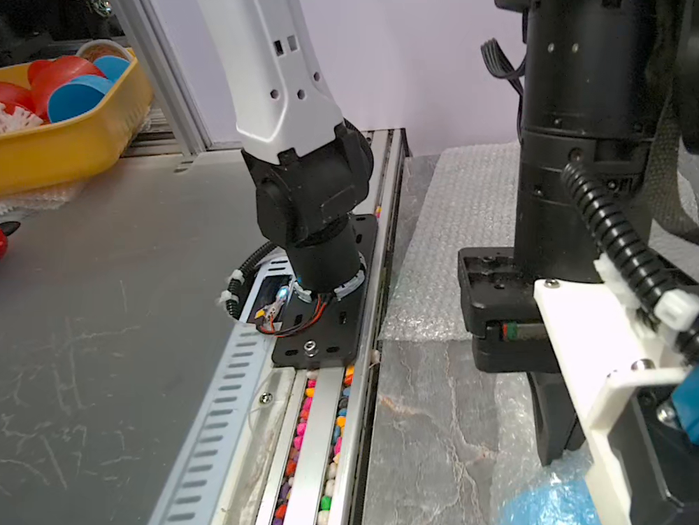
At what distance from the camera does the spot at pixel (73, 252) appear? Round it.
Its depth is about 62 centimeters.
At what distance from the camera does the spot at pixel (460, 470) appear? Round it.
Its depth is about 31 centimeters.
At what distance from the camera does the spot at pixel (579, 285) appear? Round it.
Its depth is about 15 centimeters.
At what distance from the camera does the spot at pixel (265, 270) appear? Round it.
Its depth is about 50 centimeters.
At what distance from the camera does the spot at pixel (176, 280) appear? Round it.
Its depth is about 54 centimeters.
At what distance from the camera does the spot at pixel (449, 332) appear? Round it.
Its depth is about 40 centimeters.
